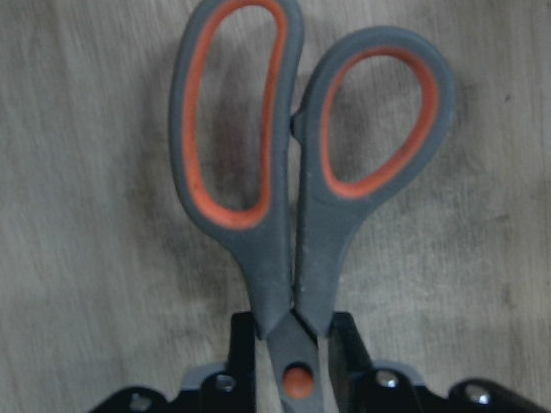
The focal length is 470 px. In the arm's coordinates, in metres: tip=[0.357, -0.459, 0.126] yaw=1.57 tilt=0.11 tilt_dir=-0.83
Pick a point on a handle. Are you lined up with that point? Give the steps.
Handle: at (253, 233)
Spot straight below the gripper: (291, 340)
Offset right in the image ≈ -0.011 m
Offset up in the image ≈ 0.043 m
Image right, in the arm's axes = (cos(yaw), sin(yaw)) = (cos(1.57), sin(1.57)) = (0.001, 1.000)
Image up, in the arm's axes = (-sin(yaw), cos(yaw)) = (-1.000, 0.001)
Move = offset right × image right + offset up × image up = -0.011 × (0.001, 1.000) + 0.043 × (-1.000, 0.001) = (-0.043, -0.011) m
Goal = tip + move = (0.357, -0.459) + (-0.043, -0.011) = (0.314, -0.470) m
Length of the move = √((-0.043)² + (-0.011)²) = 0.044 m
Lined up (within 0.02 m)? 0.044 ≥ 0.02, so no
